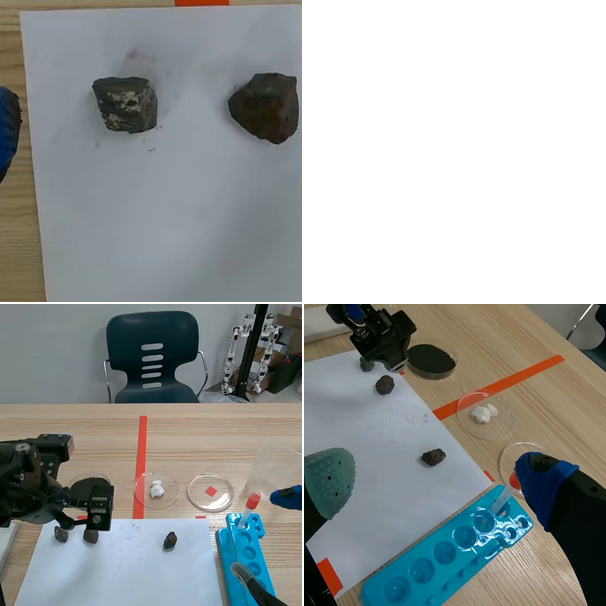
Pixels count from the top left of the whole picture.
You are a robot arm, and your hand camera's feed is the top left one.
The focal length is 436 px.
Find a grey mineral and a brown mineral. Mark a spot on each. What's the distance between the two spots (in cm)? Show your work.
Grey mineral: pixel (125, 105), depth ≈ 14.6 cm
Brown mineral: pixel (265, 107), depth ≈ 15.0 cm
Gap in the image plane ≈ 4.8 cm
Depth gap = 15.0 - 14.6 = 0.4 cm
Distance = √(gap in the image plane² + depth gap²) = √(4.8² + 0.4²) = 4.8 cm
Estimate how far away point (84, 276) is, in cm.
19.0
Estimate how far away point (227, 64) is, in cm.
16.5
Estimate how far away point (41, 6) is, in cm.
16.2
